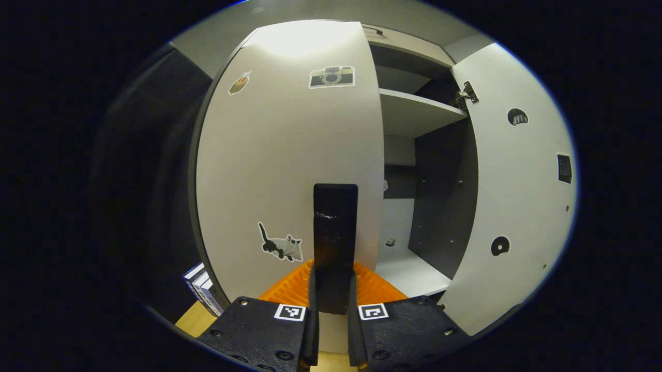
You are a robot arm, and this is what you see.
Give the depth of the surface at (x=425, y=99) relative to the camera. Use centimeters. ~20.7cm
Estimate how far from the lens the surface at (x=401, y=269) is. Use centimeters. ~36.3cm
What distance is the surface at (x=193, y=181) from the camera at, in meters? ~0.162m
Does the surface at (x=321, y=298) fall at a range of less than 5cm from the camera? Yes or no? No
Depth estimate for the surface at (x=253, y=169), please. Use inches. ~6.2in
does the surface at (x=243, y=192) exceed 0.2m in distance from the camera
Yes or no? No
